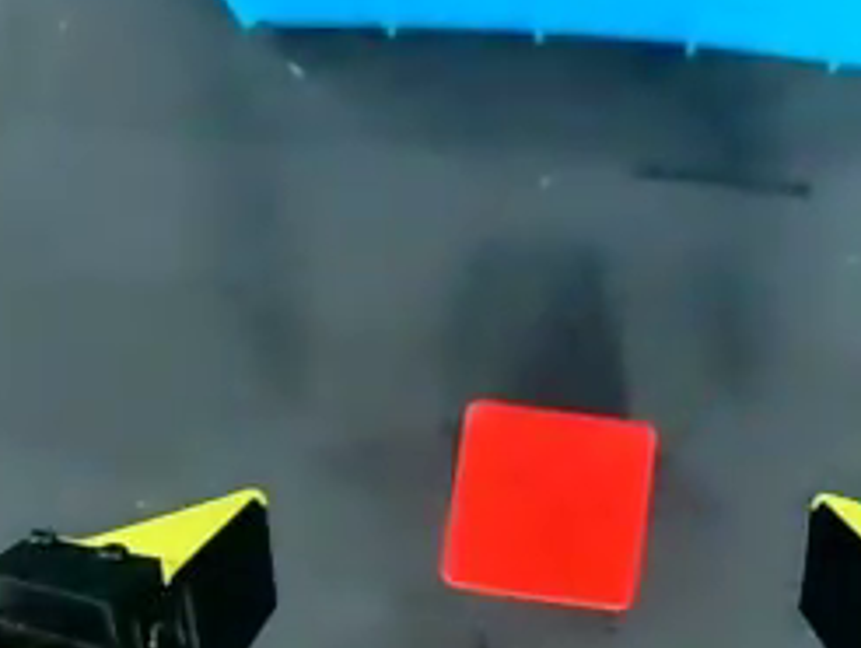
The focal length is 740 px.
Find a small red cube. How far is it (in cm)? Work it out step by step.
Location: (551, 481)
Edge pixels: (452, 492), (646, 519)
Size in pixels = sqrt((646 - 452)**2 + (519 - 492)**2) = 196 px
Real size ~ 3.0 cm
Distance from the camera = focal length * real size / size in pixels = 740 * 3.0 / 196 = 11.3 cm
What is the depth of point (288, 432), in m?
0.138
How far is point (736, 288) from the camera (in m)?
0.148
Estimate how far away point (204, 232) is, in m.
0.150
